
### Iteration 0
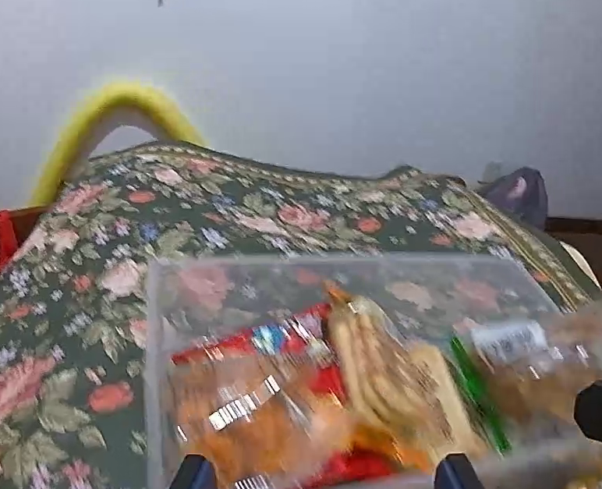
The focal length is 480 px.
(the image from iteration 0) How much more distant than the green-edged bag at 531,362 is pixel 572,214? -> 176.1 centimeters
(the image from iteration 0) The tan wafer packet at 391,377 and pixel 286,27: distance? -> 128.2 centimeters

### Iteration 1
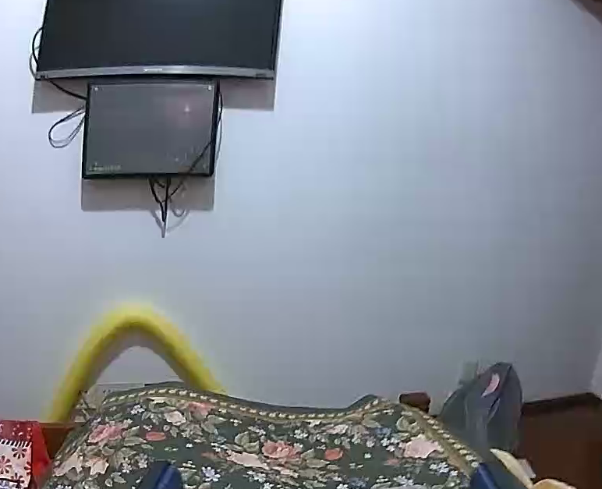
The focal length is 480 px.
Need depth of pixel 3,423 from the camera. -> 79.4 centimeters
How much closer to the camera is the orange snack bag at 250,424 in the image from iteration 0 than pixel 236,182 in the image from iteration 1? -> 133.6 centimeters
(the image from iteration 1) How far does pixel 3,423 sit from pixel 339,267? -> 114.0 centimeters
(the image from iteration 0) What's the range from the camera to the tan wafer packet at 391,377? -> 20.6 centimeters
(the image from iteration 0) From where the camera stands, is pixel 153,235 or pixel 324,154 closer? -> Pixel 153,235
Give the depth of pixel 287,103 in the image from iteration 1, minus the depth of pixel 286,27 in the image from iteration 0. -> 21.5 centimeters
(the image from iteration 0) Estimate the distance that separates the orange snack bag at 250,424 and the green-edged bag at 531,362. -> 13.4 centimeters
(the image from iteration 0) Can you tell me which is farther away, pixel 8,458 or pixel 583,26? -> Pixel 583,26
